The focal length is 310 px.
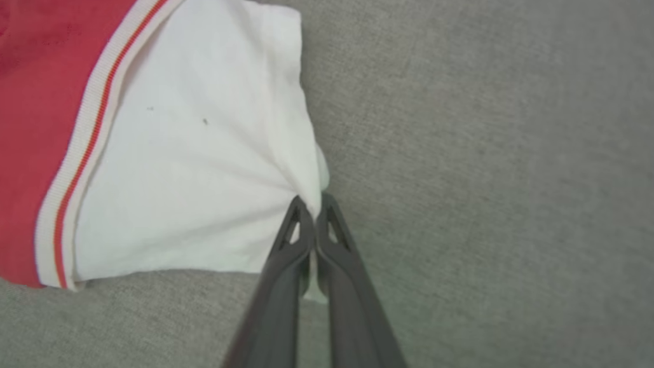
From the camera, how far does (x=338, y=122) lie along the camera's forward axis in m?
0.14

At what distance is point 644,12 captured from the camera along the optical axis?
0.18m

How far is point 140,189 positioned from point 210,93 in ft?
0.16

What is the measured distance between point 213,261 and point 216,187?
0.03m

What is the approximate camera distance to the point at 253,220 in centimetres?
12.2

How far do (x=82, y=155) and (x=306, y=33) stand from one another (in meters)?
0.12

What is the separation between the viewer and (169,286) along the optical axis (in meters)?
0.13

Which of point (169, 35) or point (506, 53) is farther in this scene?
point (506, 53)

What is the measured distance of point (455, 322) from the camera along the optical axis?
0.431 ft

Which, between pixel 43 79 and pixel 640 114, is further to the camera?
pixel 640 114

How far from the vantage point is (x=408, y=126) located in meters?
0.14

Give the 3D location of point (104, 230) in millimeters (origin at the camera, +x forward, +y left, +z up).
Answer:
(122, 92, -19)

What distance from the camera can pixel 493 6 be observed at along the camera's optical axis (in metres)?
0.17

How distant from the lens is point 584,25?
0.554 feet

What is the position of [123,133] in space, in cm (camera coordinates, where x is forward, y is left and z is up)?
(12.9, 8.8, 2.2)

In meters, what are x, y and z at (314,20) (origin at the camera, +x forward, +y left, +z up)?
(0.153, 0.006, 0.081)

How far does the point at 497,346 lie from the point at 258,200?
11.5 centimetres

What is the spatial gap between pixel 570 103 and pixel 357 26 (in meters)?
0.11

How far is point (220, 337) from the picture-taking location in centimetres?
12.6

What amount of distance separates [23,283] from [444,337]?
7.15 inches
